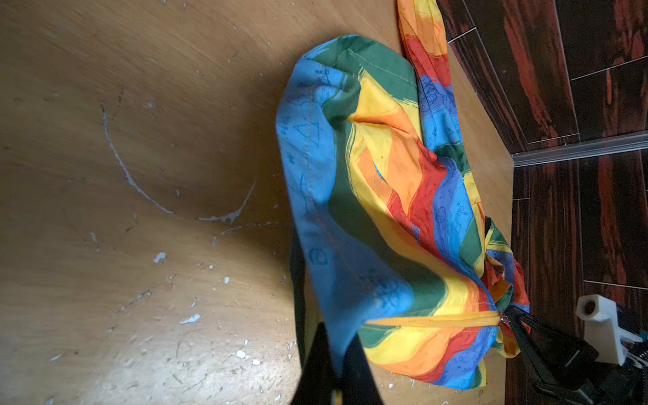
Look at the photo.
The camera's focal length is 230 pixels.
Q1. Guess how far point (69, 86) is from the lens.
A1. The depth of point (69, 86) is 126 millimetres.

Q2. Compute the depth of point (565, 114) in camera coordinates.
A2. Relative to the camera, point (565, 114) sits at a depth of 583 millimetres.

Q3. What is the Euclidean distance between point (69, 86) and point (262, 280)?
A3. In the real scene, point (69, 86) and point (262, 280) are separated by 162 millimetres, point to point.

Q4. How far does point (262, 280) lie from the point of view of this shot?
A4. Measured from the camera, point (262, 280) is 191 millimetres away.

Q5. So which is further, point (67, 92) or point (406, 163)?
A5. In terms of distance to the camera, between point (67, 92) and point (406, 163) the larger belongs to point (406, 163).

Q6. what depth is point (78, 267) at
A6. The depth of point (78, 267) is 125 millimetres.

Q7. What's the camera depth reading for point (472, 262)?
A7. In this image, the depth of point (472, 262) is roughly 357 millimetres.

Q8. Find the real distance, not the image one, between point (472, 262) and point (565, 114).
A8. Point (472, 262) and point (565, 114) sit about 536 millimetres from each other.

